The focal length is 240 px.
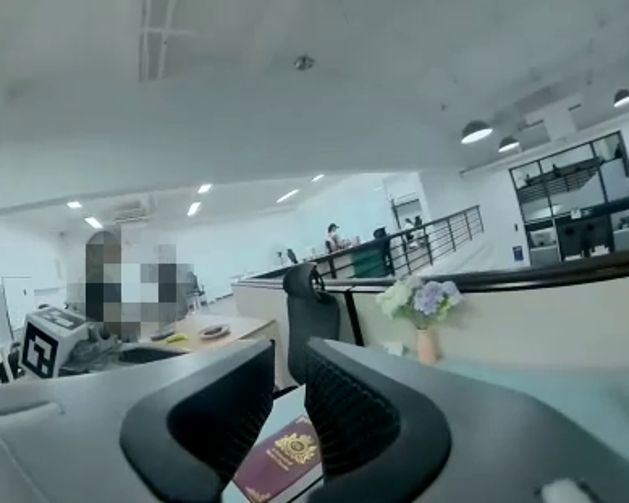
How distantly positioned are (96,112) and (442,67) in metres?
4.623

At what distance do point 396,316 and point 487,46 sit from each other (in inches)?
166.66

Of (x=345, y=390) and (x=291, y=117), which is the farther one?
(x=291, y=117)

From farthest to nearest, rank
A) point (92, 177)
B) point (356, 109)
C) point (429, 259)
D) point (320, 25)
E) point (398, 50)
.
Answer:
1. point (429, 259)
2. point (356, 109)
3. point (398, 50)
4. point (320, 25)
5. point (92, 177)

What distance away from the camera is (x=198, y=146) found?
2283 mm

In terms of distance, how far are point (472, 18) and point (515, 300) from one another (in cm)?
363.9

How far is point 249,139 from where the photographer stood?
260.0cm

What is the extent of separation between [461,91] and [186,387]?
5276 millimetres

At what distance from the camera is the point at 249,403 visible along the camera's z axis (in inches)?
3.50

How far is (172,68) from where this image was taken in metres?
1.975

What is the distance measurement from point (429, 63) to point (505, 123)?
3.303m

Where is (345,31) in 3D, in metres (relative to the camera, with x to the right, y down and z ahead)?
(0.412, -2.542, 2.167)

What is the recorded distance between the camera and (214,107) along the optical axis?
7.602 ft

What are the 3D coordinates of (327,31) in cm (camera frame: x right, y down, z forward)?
(19.6, -250.0, 213.1)

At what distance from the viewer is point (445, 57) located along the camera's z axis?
106.04 inches

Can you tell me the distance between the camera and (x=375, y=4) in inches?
71.19

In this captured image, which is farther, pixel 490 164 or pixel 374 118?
pixel 490 164

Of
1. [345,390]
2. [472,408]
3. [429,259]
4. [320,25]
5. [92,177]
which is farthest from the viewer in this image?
[429,259]

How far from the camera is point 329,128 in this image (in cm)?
315.4

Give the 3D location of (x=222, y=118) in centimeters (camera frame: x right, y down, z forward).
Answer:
(-104.4, -149.6, 238.6)

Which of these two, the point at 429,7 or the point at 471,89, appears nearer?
the point at 429,7

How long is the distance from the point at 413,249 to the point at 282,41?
165.30 inches

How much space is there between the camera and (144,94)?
1.872 meters
